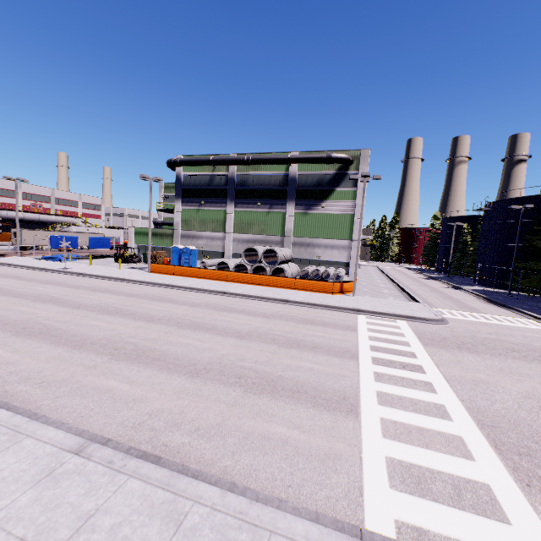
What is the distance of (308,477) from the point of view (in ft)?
16.8

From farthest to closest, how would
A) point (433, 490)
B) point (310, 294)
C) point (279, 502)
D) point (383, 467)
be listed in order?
point (310, 294) → point (383, 467) → point (433, 490) → point (279, 502)

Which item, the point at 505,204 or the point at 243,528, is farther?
the point at 505,204

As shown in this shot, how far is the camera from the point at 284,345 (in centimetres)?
1165

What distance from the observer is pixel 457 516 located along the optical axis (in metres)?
4.55

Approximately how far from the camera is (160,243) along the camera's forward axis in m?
39.0

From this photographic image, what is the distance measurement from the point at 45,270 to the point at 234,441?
30.0 meters

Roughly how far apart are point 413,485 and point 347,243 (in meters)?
27.9

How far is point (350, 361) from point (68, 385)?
9.22 metres

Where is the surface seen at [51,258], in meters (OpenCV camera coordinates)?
(-28.53, -1.60, 35.31)

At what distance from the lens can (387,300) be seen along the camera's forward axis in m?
22.2

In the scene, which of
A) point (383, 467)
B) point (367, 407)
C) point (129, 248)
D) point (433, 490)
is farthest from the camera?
point (129, 248)

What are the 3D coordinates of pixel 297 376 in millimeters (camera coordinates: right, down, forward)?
(912, 3520, 8977)

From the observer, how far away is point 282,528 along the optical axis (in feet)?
12.8

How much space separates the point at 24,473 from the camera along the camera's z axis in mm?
4500

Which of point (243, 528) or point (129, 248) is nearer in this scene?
point (243, 528)

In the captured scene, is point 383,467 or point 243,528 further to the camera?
point 383,467

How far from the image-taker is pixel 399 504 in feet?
15.4

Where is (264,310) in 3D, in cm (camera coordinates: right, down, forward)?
(-41, 257, 1728)

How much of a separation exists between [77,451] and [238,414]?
3.33 meters

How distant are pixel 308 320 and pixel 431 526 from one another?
1137 cm

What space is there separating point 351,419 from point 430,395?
10.6 feet

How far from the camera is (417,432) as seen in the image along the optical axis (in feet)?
21.7
